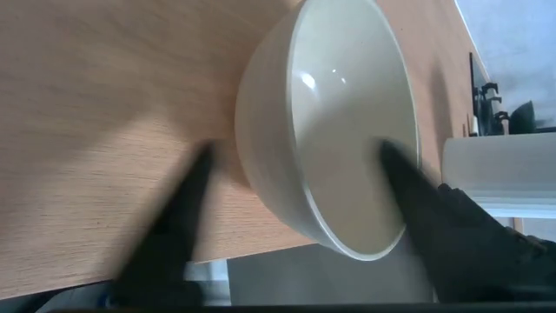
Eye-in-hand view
point <533, 145> distance to camera	44.3 centimeters.
point <513, 203> to point <499, 16> straight line	72.5 centimeters.
d(point <382, 91>, point <381, 89>)	0.2 centimeters.
point <502, 183> depth from viewpoint	47.3 centimeters.
camera range to point <381, 89>	19.5 centimeters.
